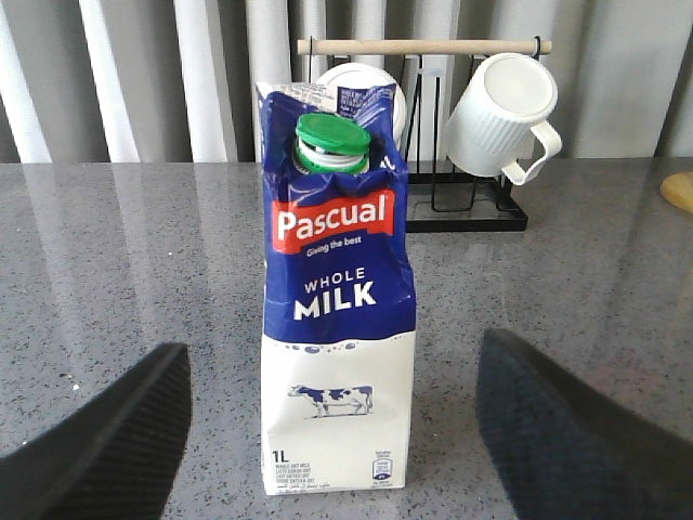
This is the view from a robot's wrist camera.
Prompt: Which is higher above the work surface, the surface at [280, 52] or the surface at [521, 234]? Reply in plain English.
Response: It's the surface at [280, 52].

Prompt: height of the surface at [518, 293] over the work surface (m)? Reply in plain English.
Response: Its height is 0.000 m.

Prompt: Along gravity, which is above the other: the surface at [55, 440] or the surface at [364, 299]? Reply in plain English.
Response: The surface at [55, 440] is higher.

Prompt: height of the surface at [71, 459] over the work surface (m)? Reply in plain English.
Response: Its height is 0.201 m.

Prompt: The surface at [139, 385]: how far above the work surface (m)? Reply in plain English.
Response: It's 0.195 m up.

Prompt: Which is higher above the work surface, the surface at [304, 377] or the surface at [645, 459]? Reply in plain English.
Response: It's the surface at [645, 459].

